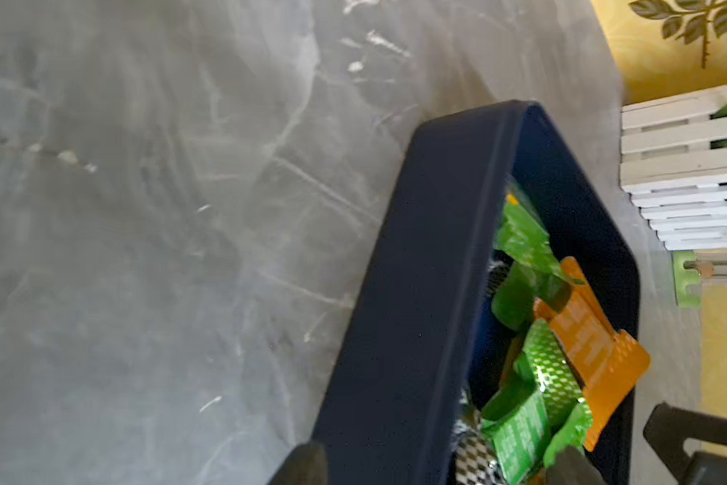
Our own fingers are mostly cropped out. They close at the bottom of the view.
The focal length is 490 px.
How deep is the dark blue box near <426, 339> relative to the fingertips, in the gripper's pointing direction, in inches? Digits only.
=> 2.9
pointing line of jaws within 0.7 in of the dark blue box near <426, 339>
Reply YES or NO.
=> NO
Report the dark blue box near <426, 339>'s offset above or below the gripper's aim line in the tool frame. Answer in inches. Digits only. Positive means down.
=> 1.3
